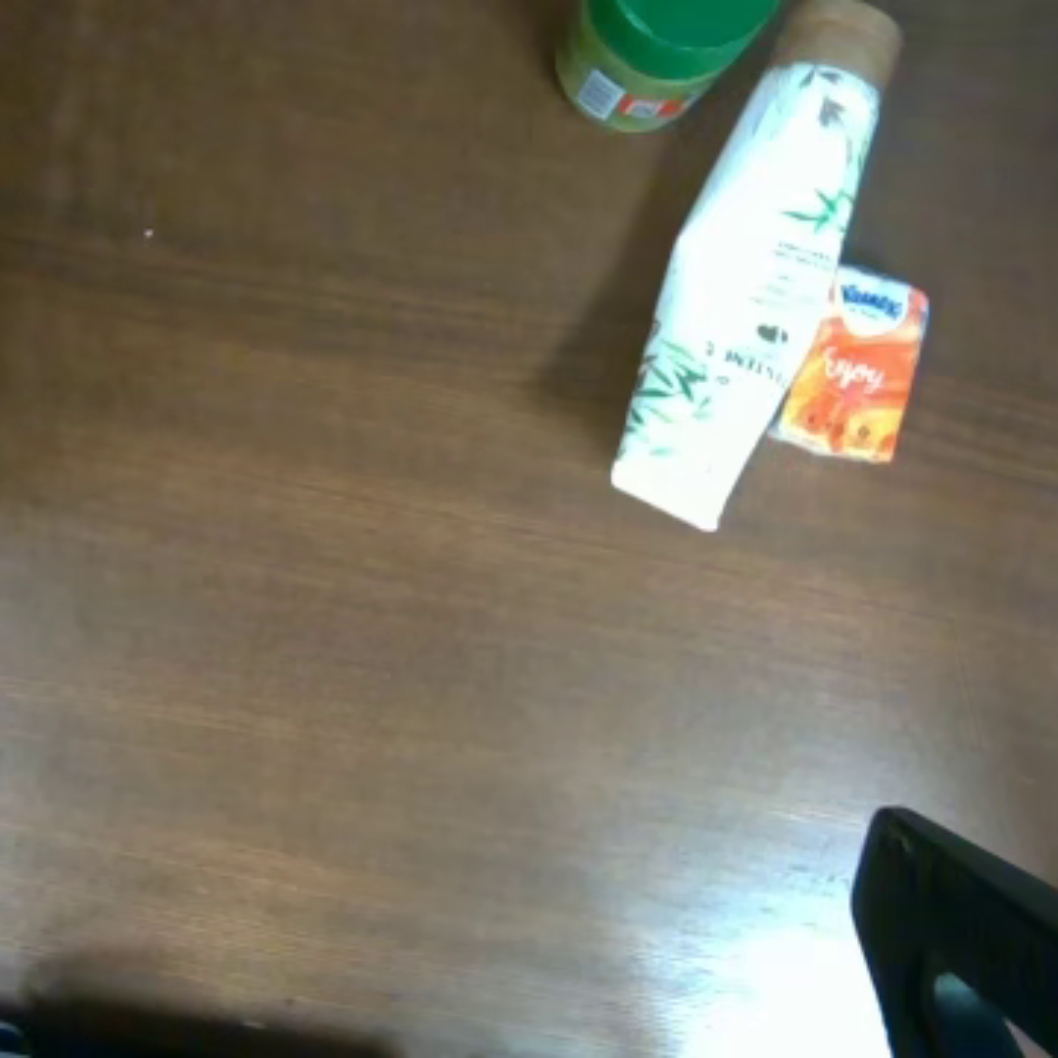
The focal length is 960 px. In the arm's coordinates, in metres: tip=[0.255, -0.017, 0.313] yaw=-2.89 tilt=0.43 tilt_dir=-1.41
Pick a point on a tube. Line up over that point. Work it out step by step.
Tube: at (739, 312)
Going straight down, the gripper lands at: (360, 589)
Gap right in the image ≈ 0.152 m
Gap up in the image ≈ 0.118 m
Image right, in the arm's axes = (cos(yaw), sin(yaw)) = (cos(-2.89), sin(-2.89)) = (-0.969, -0.249)
Image up, in the arm's axes = (-sin(yaw), cos(yaw)) = (0.249, -0.969)
Move = gap right × image right + gap up × image up = 0.152 × (-0.969, -0.249) + 0.118 × (0.249, -0.969) = (-0.118, -0.152) m
New position = tip + move = (0.255, -0.017) + (-0.118, -0.152) = (0.137, -0.169) m
Distance to move = √((-0.118)² + (-0.152)²) = 0.192 m
Lined up before the move (within 0.02 m)? 0.192 ≥ 0.02, so no
